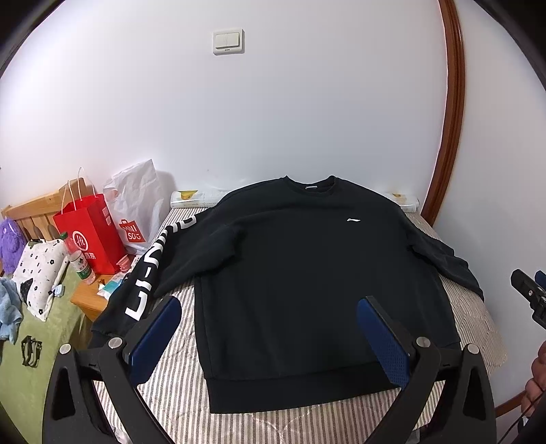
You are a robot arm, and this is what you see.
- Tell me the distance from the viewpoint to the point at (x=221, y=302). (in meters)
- 0.342 m from the camera.
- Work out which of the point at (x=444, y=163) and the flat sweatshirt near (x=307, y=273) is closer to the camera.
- The flat sweatshirt near (x=307, y=273) is closest.
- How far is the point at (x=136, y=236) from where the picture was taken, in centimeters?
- The camera is 61.1 cm from the point at (x=136, y=236).
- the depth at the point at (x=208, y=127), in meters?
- 0.572 m or so.
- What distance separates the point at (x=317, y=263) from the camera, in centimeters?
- The depth is 43.3 cm.
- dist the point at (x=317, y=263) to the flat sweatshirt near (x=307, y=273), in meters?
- Straight line: 0.037 m.
